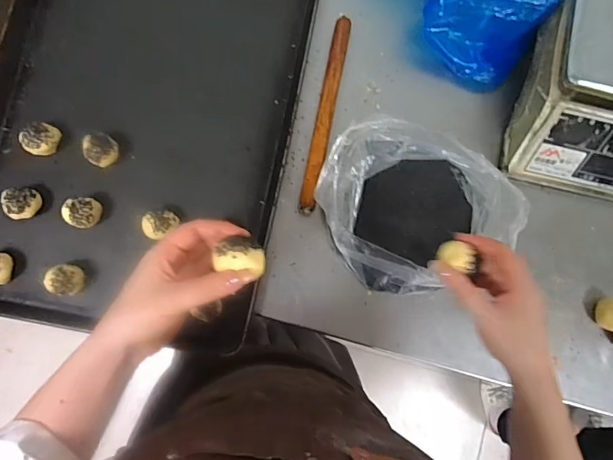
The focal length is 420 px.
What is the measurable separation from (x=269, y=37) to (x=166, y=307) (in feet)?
1.461

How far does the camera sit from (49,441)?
31.8 centimetres

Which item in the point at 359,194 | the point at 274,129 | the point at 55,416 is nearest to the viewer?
the point at 55,416

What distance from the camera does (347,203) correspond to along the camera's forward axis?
54.8cm

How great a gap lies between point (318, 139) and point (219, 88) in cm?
16.1

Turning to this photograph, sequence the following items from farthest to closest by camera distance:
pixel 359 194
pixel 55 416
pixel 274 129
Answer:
pixel 274 129 > pixel 359 194 > pixel 55 416

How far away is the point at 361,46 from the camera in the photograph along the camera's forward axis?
2.090 feet

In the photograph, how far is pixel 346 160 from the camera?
54.3 centimetres

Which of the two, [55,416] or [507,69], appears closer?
[55,416]

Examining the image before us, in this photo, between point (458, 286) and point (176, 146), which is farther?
point (176, 146)

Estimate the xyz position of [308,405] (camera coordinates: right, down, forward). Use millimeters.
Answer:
(2, 154, 367)

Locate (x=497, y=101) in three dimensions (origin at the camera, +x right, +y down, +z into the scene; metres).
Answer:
(0.295, -0.198, 0.645)

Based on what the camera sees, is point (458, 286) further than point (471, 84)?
No

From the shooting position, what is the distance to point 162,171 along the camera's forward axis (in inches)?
23.37

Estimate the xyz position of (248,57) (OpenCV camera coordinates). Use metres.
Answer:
(-0.084, -0.250, 0.606)

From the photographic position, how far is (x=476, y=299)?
400mm

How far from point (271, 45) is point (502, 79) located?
35.3 centimetres

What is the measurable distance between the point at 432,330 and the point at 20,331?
1313mm

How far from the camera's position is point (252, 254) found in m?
0.346

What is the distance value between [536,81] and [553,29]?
0.070m

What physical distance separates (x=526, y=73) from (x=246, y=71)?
40.9cm

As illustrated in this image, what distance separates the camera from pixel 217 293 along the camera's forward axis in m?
0.341

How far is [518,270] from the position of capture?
0.399m
